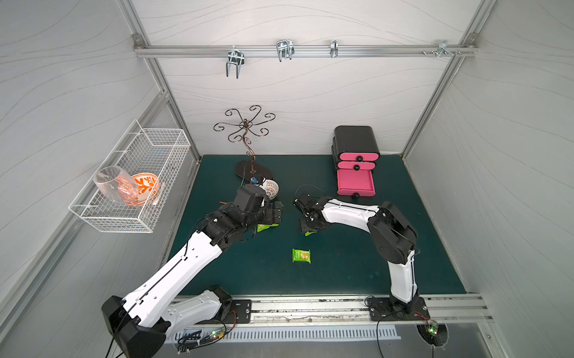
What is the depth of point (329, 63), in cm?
89.3
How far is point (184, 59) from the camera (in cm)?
88.6
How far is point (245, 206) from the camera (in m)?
0.523
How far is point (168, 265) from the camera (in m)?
0.439
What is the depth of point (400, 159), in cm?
127.1
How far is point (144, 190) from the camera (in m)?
0.682
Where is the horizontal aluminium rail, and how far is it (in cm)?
(139, 50), 78.4 cm
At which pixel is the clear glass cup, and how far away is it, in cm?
(110, 180), 49.3 cm
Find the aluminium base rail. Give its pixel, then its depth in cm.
(268, 309), 76.4 cm
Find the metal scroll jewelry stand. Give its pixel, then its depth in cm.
(244, 170), 114.9 cm
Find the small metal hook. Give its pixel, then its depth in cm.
(334, 51), 79.9 cm
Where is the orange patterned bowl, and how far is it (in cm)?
(139, 189), 67.8 cm
